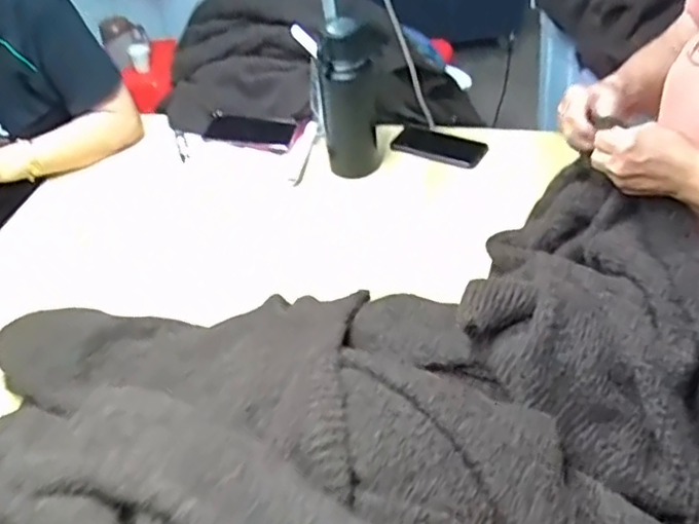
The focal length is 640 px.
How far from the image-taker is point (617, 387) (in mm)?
587

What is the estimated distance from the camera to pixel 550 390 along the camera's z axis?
22.75 inches

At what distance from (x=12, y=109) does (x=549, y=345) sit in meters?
0.965

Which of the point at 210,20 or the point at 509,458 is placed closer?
the point at 509,458

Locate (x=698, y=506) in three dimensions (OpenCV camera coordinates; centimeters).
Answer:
(29.9, 20.9, 55.0)

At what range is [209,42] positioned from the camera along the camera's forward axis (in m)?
1.250

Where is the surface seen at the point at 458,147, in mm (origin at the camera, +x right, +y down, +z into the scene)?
(186, -194, 1087)

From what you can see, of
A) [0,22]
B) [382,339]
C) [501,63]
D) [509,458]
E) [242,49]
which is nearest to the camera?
[509,458]

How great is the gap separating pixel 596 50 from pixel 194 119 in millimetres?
729

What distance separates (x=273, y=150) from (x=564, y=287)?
2.055 feet

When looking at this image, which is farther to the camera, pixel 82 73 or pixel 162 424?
pixel 82 73

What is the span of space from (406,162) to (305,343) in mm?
575

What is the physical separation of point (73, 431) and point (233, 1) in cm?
98.1

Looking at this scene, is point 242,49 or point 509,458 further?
point 242,49

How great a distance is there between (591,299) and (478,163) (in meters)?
0.474

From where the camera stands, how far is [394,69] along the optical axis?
3.809ft

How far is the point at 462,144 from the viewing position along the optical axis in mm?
1090

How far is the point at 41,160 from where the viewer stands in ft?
3.550

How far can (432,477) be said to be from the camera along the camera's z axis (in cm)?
48.3

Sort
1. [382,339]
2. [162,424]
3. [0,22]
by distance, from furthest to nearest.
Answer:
[0,22], [382,339], [162,424]

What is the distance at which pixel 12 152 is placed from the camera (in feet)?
3.488

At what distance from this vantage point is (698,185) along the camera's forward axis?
61.1 centimetres

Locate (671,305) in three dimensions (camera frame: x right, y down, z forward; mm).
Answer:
(305, 41, 606)
